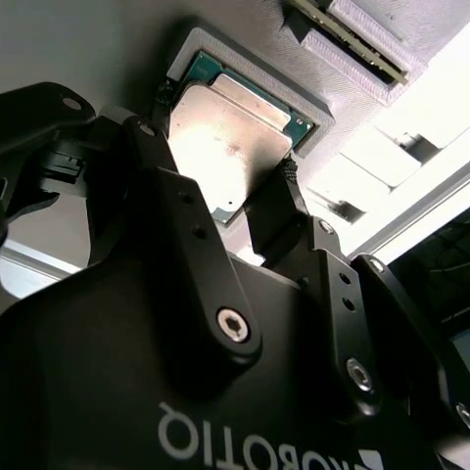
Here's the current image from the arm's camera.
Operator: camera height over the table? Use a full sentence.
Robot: The lens's height over the table is 139 mm.
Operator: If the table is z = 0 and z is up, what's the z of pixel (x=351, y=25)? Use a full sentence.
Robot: Relative to the table, the height of pixel (x=351, y=25) is 29 mm.
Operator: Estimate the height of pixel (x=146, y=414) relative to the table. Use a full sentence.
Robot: Pixel (x=146, y=414) is 116 mm above the table.
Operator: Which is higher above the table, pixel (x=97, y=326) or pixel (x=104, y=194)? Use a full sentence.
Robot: Of pixel (x=97, y=326) and pixel (x=104, y=194), pixel (x=97, y=326) is higher.
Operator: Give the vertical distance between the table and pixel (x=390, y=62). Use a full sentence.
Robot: Pixel (x=390, y=62) is 28 mm above the table.
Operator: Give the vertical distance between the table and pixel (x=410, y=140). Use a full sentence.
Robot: Measured up from the table, pixel (x=410, y=140) is at 0 mm.
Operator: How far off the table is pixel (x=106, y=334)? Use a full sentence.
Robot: Relative to the table, the height of pixel (x=106, y=334) is 104 mm.
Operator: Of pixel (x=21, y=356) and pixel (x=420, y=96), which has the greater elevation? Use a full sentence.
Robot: Of pixel (x=21, y=356) and pixel (x=420, y=96), pixel (x=21, y=356) is higher.
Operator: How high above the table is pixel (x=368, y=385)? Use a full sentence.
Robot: Measured up from the table, pixel (x=368, y=385) is at 105 mm.
